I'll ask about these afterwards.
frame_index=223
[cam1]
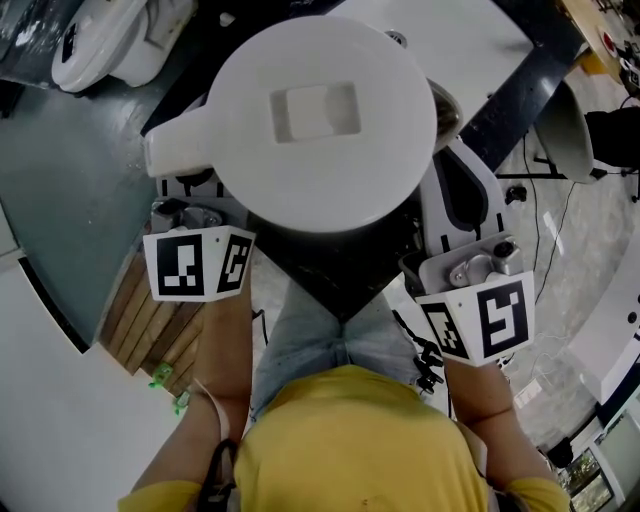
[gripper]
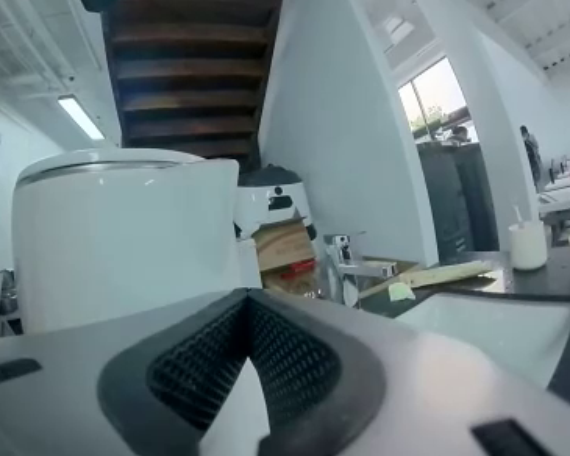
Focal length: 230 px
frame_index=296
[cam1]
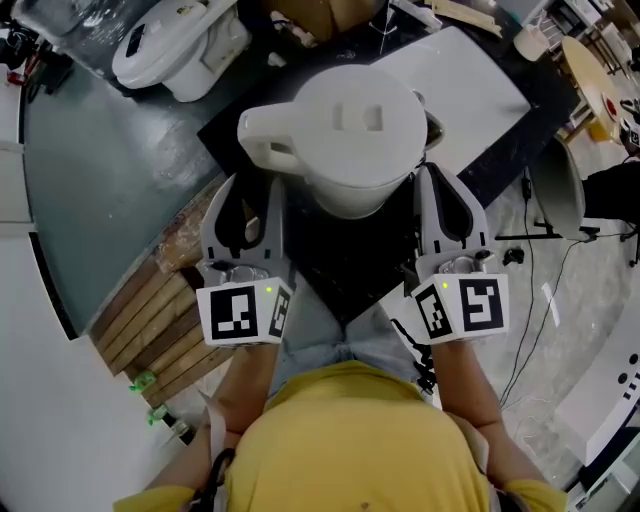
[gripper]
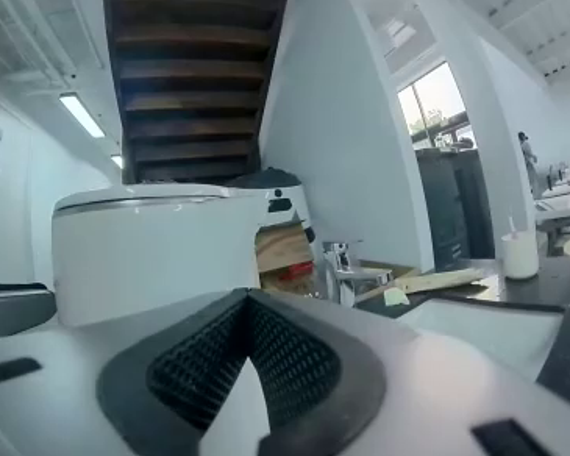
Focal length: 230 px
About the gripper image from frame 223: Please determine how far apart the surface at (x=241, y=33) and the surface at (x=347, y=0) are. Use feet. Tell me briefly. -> 2.9 feet or so.
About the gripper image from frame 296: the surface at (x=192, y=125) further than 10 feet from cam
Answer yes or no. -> no
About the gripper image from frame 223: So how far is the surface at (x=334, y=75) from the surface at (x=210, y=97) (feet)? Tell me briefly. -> Looks like 3.7 feet.
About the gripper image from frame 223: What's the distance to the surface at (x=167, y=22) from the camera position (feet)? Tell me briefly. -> Close to 3.8 feet.
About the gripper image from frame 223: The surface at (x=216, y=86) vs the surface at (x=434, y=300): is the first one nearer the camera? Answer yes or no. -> no
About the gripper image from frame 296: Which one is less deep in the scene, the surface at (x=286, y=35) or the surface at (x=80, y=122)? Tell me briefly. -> The surface at (x=286, y=35), it seems.
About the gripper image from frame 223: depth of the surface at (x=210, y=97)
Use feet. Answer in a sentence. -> I'd say 5.8 feet.
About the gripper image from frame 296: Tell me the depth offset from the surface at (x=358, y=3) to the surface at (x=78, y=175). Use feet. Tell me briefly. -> Something like 6.7 feet.
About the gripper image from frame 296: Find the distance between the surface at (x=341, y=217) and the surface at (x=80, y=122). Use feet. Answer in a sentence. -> It's about 11.3 feet.
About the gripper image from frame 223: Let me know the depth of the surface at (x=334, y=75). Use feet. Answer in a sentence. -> That's 4.0 feet.
